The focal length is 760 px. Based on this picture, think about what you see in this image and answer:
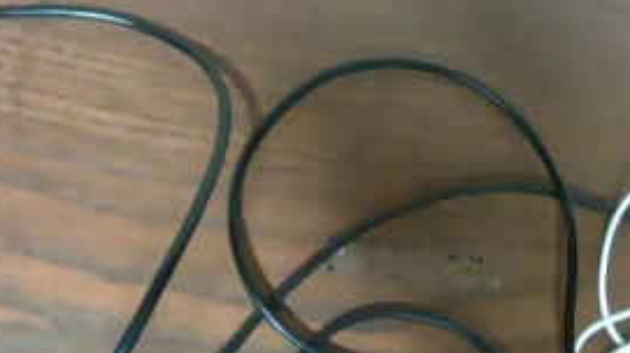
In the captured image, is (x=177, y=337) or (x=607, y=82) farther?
(x=607, y=82)

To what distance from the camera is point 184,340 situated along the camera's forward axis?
11.77 inches

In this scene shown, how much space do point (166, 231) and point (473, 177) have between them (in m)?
0.135

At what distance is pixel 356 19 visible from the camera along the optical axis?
35.3 centimetres

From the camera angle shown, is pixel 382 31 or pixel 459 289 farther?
pixel 382 31

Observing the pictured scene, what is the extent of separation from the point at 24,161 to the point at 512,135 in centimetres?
20.8

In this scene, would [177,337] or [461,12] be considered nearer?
[177,337]

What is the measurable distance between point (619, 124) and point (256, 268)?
18.8 cm

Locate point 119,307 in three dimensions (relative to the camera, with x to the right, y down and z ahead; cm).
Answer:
(-7.5, 5.2, 29.9)

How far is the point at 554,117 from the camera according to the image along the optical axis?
35.3cm

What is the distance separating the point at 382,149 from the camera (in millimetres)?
335

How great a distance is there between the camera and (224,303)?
0.305 m

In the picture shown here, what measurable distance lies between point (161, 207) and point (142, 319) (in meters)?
0.046

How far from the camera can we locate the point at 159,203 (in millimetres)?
314

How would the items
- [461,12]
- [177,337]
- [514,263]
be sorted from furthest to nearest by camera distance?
[461,12] > [514,263] > [177,337]

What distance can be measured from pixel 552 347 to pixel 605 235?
0.195ft

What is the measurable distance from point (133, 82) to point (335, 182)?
3.64 inches

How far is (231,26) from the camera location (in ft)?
1.123

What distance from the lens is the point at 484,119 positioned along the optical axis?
13.66 inches

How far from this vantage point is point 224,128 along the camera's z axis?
32.7 cm

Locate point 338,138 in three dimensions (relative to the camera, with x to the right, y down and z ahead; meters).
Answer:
(0.011, -0.016, 0.334)

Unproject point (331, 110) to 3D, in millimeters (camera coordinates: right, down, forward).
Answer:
(8, -28, 337)

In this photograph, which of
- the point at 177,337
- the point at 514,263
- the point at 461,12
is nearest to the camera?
the point at 177,337
